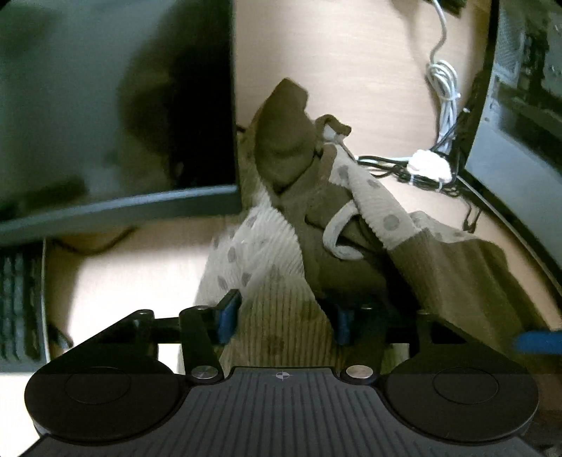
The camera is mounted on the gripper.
Question: Out of the dark monitor near (x=105, y=105) and the wooden desk near (x=351, y=52), which is closer in?
Answer: dark monitor

Question: Out of the spot at pixel (x=113, y=310) and the spot at pixel (x=163, y=40), which is closer in?
Answer: spot at pixel (x=163, y=40)

Question: Out of the spot at pixel (x=264, y=62) and the spot at pixel (x=497, y=292), which is closer in?
Answer: spot at pixel (x=497, y=292)

Question: Out of the spot at pixel (x=204, y=342) and the spot at pixel (x=204, y=234), which is closer in?
Answer: spot at pixel (x=204, y=342)

Question: Compute the norm of the vector from the wooden desk near (x=351, y=52) to the dark monitor near (x=105, y=105). Use centimeters. Just the number.
Answer: 30.9

Question: Give me the range from the camera to the spot at pixel (x=180, y=237). Use centimeters. Just the number.
Answer: 25.2

